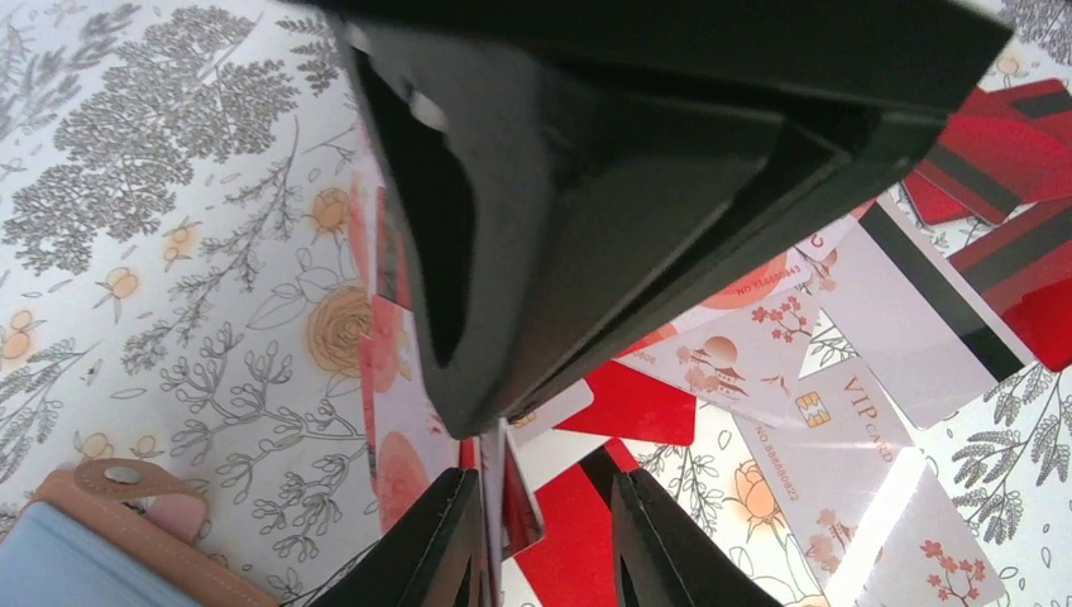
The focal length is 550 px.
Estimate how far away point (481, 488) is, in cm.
10.5
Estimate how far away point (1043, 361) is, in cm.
19.9
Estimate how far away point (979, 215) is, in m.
0.218
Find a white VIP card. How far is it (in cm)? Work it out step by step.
Pixel: (891, 549)
Edges: (803, 548), (929, 470)
Apparent size = sqrt((929 - 803)**2 + (548 - 470)**2) = 148 px
True size ~ 5.3 cm
Distance from the camera = focal length * true size / apparent size = 550 * 5.3 / 148 = 19.7 cm
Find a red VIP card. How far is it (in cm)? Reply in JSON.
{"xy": [1014, 264], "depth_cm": 21.1}
